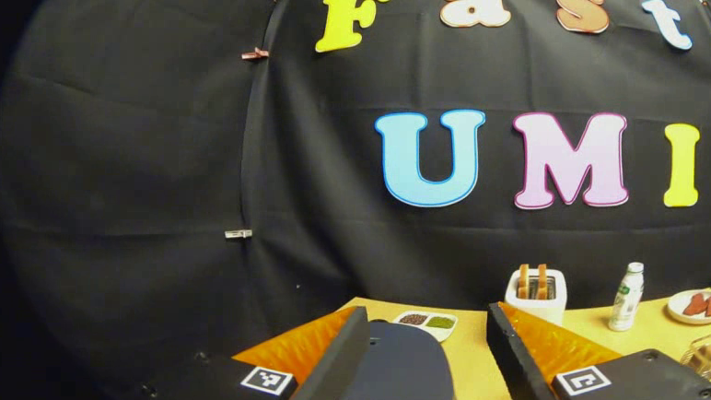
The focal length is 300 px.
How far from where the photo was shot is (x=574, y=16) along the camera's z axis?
0.57 m

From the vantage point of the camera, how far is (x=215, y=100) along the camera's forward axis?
0.89 m

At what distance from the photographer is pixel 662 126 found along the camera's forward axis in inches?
19.01

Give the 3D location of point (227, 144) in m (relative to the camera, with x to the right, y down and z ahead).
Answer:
(-0.465, -0.204, 0.959)

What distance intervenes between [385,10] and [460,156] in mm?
655

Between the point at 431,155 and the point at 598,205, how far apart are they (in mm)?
524

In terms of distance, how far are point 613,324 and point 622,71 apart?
844 mm

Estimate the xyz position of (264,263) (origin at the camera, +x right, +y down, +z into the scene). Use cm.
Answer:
(-34.5, 26.4, 103.9)

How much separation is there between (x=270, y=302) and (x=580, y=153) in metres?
1.19

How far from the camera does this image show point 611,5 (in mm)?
493

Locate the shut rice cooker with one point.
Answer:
(397,398)

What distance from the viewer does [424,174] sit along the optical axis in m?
0.83

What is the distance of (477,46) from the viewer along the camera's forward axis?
739 mm

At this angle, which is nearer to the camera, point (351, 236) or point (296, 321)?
point (351, 236)

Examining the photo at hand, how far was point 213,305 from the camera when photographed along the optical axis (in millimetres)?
866

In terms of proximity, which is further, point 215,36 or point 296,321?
point 296,321

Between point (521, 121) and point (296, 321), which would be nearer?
point (521, 121)

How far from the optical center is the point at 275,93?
1.01m
